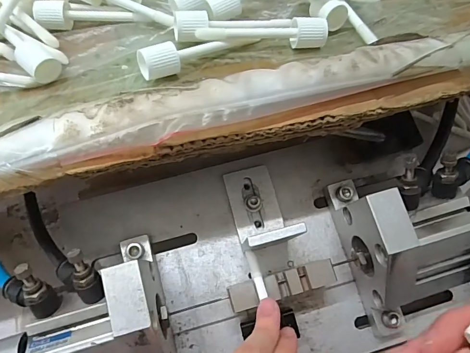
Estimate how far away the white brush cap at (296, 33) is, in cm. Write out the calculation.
Opposite edges: (196, 38), (328, 31)
Real size ≈ 8.3 cm
Size in pixels = √((328 - 196)² + (38 - 31)²) = 132 px
Focal length ≈ 360 px
Depth = focal length · real size / size in pixels = 360 · 8.3 / 132 = 22.6 cm
